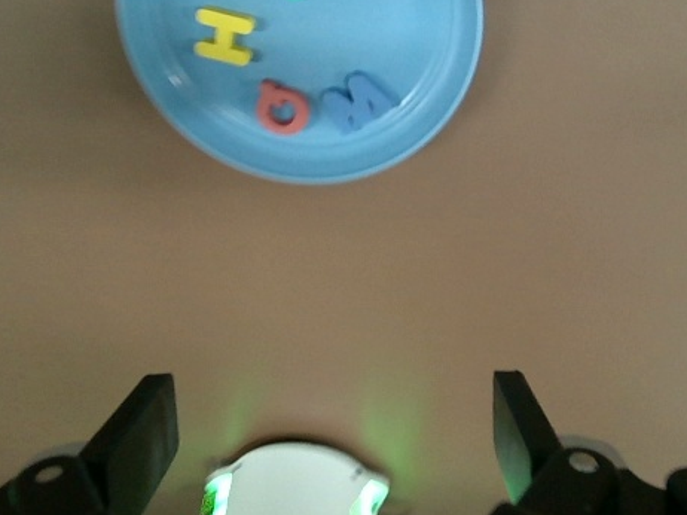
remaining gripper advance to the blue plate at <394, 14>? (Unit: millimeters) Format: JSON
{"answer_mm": 176}

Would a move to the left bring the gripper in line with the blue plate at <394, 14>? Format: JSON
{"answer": false}

